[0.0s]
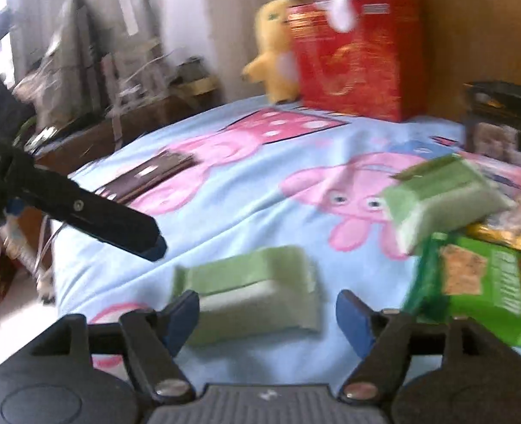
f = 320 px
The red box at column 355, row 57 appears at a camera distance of 0.43 metres.
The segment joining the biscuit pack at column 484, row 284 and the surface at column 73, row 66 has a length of 0.95 metres.
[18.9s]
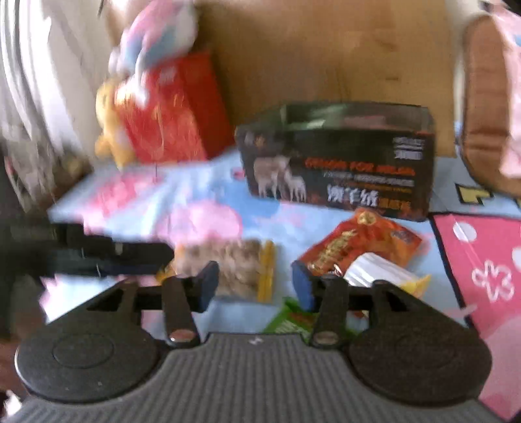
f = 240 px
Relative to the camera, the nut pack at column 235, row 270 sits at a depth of 0.18 metres.
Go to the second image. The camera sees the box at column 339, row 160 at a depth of 0.22 metres.
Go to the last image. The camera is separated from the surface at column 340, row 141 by 0.21 metres.
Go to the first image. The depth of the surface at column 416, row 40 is 0.39 metres.
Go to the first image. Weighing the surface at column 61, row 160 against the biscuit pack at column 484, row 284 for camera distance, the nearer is the biscuit pack at column 484, row 284.
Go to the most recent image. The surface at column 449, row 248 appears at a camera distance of 0.15 metres.
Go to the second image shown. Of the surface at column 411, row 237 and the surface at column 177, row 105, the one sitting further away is the surface at column 177, row 105.
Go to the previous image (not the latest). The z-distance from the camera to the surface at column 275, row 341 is 0.15 metres.
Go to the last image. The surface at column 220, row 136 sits 0.44 metres from the camera.
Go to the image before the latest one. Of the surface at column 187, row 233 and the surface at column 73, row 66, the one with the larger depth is the surface at column 73, row 66.
